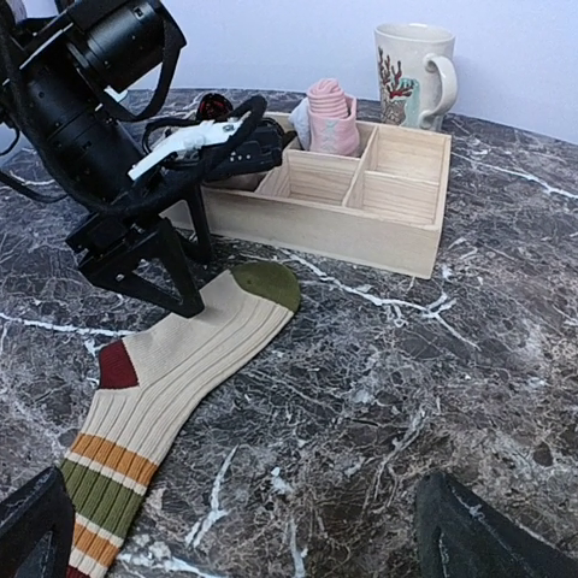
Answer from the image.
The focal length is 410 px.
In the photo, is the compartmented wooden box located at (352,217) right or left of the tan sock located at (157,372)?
right
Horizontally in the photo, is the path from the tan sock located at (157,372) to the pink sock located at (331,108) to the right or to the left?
right
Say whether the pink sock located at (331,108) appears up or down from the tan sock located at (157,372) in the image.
up
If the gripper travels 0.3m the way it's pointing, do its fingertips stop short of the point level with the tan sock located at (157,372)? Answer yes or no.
No.
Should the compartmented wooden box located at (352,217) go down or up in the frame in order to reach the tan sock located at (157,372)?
down
